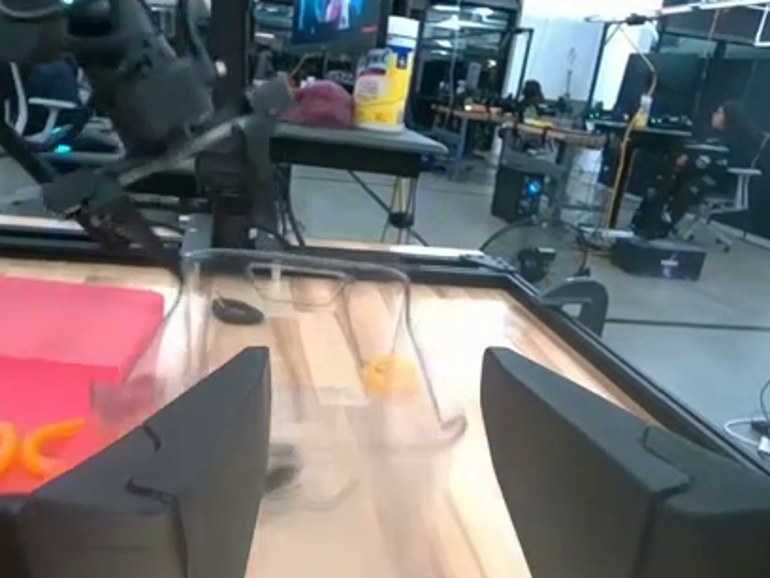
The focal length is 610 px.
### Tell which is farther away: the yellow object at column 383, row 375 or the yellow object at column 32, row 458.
the yellow object at column 383, row 375

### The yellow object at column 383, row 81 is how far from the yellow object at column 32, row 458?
~962 mm

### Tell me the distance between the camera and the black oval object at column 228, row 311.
~631 mm

